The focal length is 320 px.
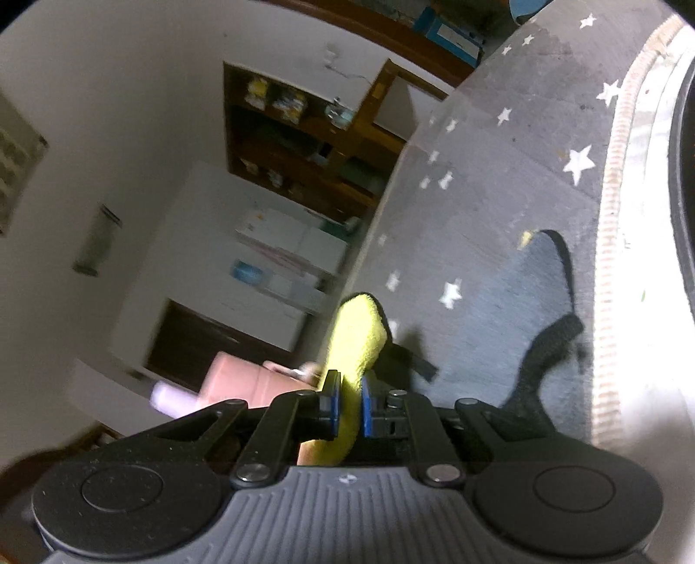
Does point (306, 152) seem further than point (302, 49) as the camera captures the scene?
Yes

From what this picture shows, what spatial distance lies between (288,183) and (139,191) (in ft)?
7.108

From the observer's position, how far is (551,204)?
172 millimetres

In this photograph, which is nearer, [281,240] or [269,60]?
[269,60]

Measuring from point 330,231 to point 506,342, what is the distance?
480.7 centimetres

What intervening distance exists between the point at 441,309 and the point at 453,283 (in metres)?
0.023

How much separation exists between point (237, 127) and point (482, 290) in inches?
169.98

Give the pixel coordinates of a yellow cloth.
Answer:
[359, 334]

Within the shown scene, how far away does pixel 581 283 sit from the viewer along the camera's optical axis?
0.133 meters

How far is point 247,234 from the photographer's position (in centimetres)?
431.7

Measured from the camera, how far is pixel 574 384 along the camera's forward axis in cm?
11.6

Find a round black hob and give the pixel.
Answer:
[684, 173]

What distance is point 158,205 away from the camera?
3782 millimetres

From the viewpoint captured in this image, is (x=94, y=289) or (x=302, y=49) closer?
(x=302, y=49)

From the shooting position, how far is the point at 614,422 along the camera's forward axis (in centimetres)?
8.7

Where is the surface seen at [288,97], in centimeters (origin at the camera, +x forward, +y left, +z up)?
(289.7, 63.5, 217.4)

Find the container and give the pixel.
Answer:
[235, 382]

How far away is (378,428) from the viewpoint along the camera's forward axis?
0.084 metres

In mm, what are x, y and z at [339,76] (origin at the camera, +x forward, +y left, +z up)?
(2245, 80, 1912)

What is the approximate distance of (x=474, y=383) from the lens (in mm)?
185
